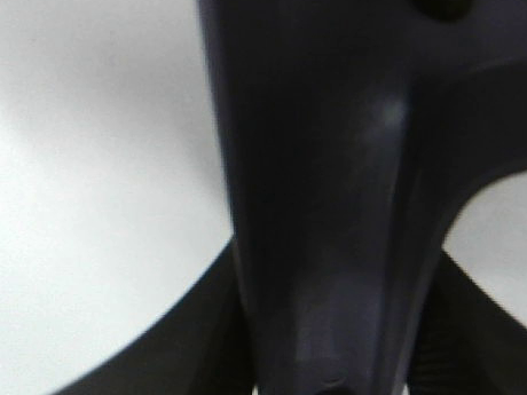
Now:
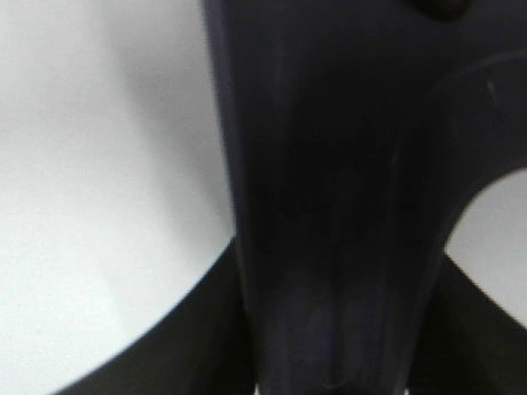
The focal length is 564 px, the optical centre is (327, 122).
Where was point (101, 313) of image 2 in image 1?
[82, 336]
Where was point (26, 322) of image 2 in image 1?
[38, 345]
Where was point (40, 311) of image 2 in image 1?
[42, 337]
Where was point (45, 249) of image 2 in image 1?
[11, 286]
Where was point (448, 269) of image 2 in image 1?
on the gripper
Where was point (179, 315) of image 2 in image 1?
on the gripper
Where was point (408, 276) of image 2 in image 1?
on the gripper
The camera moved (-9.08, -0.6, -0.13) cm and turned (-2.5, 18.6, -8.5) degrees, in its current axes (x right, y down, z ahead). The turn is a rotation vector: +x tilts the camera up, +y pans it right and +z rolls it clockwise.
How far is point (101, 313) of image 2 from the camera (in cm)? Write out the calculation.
Same point in image 1: (82, 336)
Lens distortion: small
With the camera's turn undone = (82, 336) rotated by (2.5, -18.6, 8.5) degrees = (-212, 294)
Disparity in x = -212 − 101 = -313 px
Pixels from centre = -212 − 327 = -539 px
Depth = (focal length × move right − pixels from centre × move ahead) / disparity = (564 × (-9.08) − (-539) × (-0.13)) / (-313) = (-5121.12 − 70.07) / (-313) = -5191.19 / (-313) = 16.6 cm
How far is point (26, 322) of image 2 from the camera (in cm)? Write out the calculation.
Same point in image 1: (38, 345)
Lens distortion: small
With the camera's turn undone = (38, 345) rotated by (2.5, -18.6, 8.5) degrees = (-283, 303)
Disparity in x = -283 − 26 = -309 px
Pixels from centre = -283 − 327 = -610 px
Depth = (focal length × move right − pixels from centre × move ahead) / disparity = (564 × (-9.08) − (-610) × (-0.13)) / (-309) = (-5121.12 − 79.3) / (-309) = -5200.42 / (-309) = 16.8 cm
